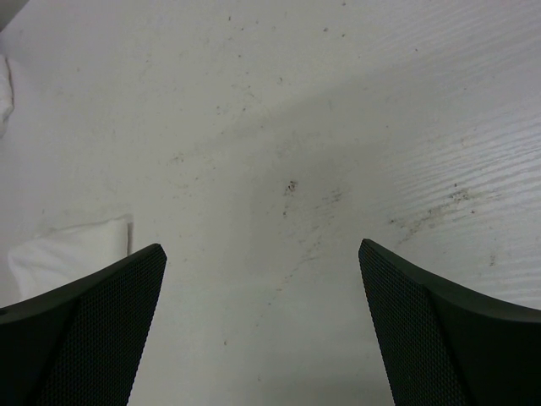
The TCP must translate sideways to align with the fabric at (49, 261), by 22.9cm to the left.
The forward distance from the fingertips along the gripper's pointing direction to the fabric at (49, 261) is 9.9cm.
